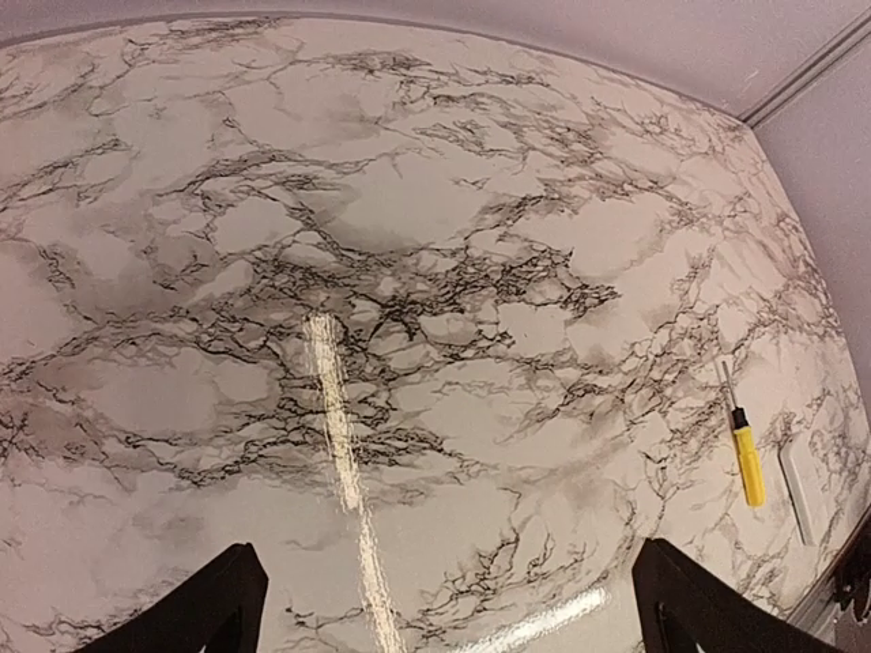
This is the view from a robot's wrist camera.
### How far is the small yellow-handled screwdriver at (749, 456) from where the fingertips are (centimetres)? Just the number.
39.6

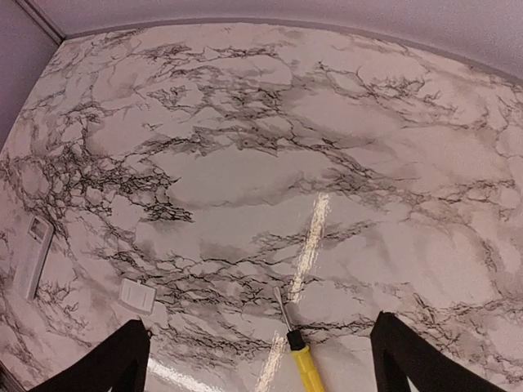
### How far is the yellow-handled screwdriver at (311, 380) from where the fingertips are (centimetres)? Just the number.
19.1

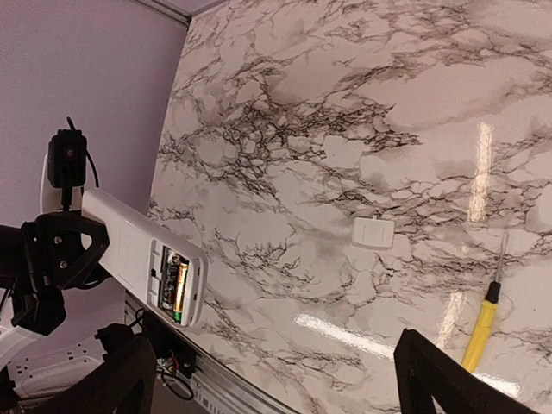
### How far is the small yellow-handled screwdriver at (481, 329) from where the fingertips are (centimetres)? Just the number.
24.9

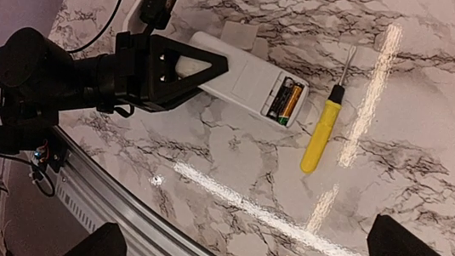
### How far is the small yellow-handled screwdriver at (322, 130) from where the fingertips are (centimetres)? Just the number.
22.2

